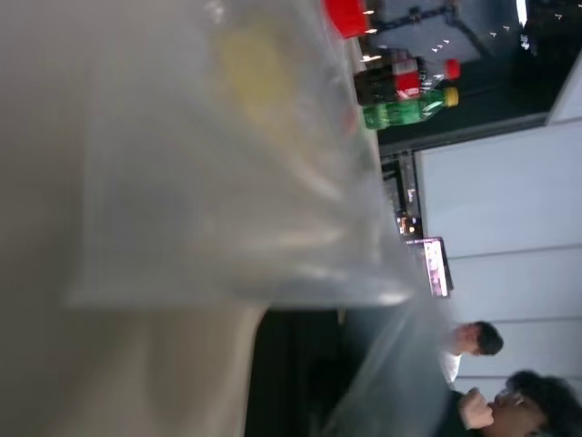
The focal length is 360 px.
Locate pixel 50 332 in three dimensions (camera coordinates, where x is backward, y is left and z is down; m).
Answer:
(-0.072, 0.049, 0.023)

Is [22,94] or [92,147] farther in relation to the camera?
[92,147]

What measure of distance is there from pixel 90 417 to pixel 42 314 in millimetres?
28

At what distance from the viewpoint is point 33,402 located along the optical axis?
0.07 m

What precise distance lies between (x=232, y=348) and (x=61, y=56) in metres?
0.09

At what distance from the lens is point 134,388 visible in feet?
0.31

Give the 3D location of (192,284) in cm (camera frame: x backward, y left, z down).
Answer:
(-12.4, 3.4, 2.2)

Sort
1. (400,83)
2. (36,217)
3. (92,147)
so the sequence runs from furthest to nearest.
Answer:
(400,83), (92,147), (36,217)

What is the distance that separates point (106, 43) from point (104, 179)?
3.8 cm

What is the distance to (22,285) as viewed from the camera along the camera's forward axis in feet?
0.23

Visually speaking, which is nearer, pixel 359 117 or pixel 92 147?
pixel 92 147

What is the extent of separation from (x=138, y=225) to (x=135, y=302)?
0.03 metres

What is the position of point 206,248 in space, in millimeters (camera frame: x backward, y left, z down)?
(-125, 29, 10)

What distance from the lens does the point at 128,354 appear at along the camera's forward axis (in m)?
0.09

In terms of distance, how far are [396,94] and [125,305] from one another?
1.822 feet

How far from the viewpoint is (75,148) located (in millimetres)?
83

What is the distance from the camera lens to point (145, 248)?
0.12 meters

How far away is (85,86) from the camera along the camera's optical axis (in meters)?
0.09

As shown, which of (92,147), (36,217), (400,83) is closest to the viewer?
(36,217)

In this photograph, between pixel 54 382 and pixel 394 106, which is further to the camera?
pixel 394 106

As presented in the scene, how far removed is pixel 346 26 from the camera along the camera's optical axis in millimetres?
384

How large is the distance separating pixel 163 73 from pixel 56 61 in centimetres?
3.5

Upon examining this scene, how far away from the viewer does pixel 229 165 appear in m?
0.14
